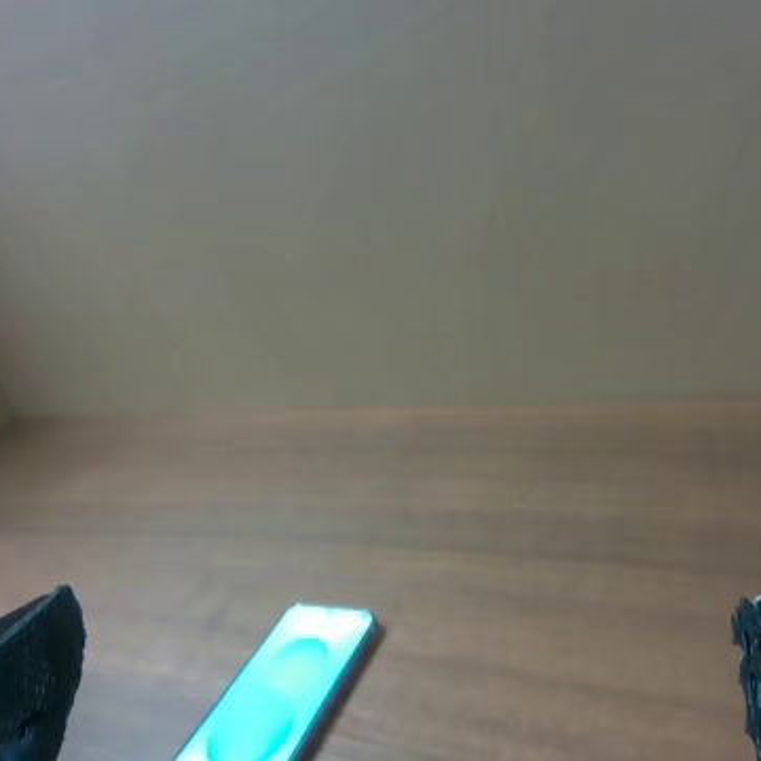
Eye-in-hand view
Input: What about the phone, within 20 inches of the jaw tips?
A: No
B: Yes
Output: B
